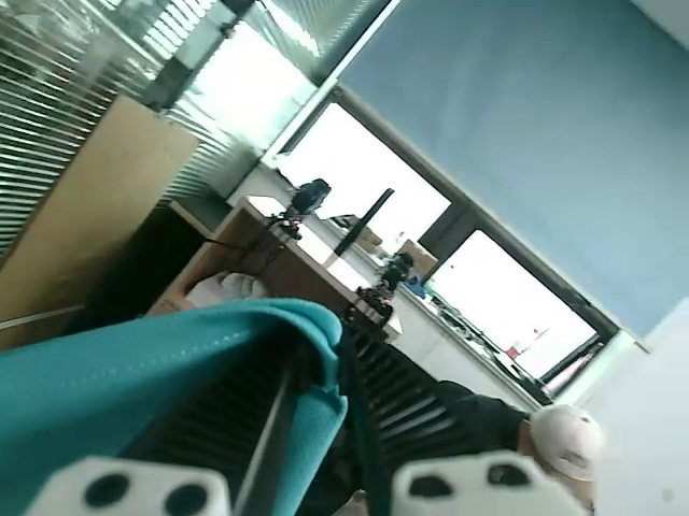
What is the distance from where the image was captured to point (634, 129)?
241.1 centimetres

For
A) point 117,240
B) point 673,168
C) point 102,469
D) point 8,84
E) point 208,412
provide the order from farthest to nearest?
point 673,168
point 117,240
point 8,84
point 208,412
point 102,469

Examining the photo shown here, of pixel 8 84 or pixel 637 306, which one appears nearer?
pixel 8 84

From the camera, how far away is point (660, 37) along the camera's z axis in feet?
7.751

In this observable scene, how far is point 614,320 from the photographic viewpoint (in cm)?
252.0

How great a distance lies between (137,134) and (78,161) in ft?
0.669

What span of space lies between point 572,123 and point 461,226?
2.494 feet

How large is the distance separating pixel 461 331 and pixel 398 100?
129.2cm

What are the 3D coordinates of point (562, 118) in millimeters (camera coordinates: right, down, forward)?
(1045, -700, 2442)

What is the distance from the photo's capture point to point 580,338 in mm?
2762

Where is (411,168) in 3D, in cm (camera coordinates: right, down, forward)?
(32.2, -50.2, 269.8)

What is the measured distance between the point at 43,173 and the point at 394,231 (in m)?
1.864

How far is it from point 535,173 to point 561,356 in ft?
3.522

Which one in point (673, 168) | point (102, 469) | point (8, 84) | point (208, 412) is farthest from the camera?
point (673, 168)

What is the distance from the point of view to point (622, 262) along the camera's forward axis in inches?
98.04

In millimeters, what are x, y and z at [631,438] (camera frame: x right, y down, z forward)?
(1509, 978, 2647)

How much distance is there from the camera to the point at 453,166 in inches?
99.87

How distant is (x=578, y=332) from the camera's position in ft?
9.048

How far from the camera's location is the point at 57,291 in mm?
1649

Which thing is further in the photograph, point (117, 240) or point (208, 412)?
point (117, 240)

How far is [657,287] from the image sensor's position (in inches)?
98.02

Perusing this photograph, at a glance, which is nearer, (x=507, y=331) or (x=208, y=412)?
(x=208, y=412)

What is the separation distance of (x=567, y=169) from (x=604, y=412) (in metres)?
1.333
